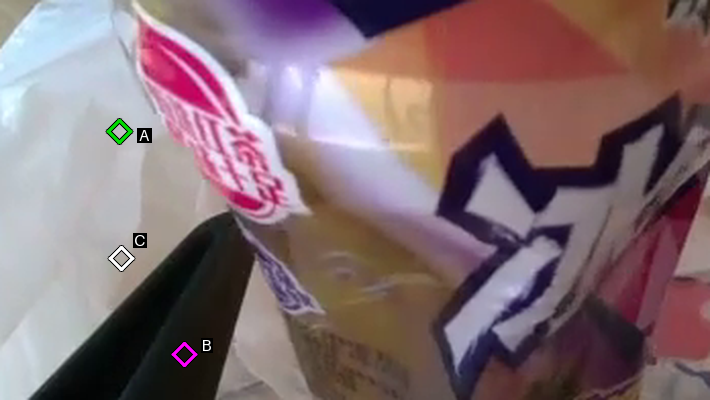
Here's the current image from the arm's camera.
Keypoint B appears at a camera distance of 0.093 m.
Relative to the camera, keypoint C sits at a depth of 0.208 m.
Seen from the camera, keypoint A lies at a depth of 0.191 m.
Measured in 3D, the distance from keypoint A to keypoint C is 0.040 m.
